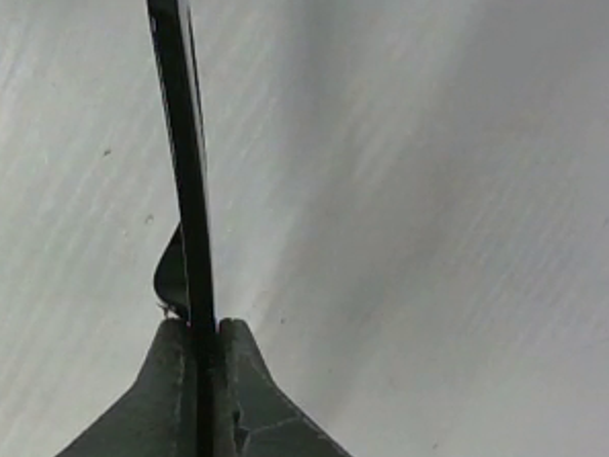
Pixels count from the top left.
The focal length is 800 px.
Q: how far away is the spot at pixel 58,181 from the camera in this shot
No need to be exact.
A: 21cm
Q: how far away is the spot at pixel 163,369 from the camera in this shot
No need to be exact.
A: 11cm
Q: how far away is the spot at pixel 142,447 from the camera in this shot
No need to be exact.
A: 9cm
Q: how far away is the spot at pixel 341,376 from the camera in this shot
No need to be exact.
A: 23cm
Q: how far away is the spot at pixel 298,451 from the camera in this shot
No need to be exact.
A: 9cm
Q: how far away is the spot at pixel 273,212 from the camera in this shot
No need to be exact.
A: 21cm
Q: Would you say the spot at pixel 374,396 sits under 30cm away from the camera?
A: Yes
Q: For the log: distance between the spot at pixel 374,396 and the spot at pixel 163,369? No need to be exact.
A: 13cm
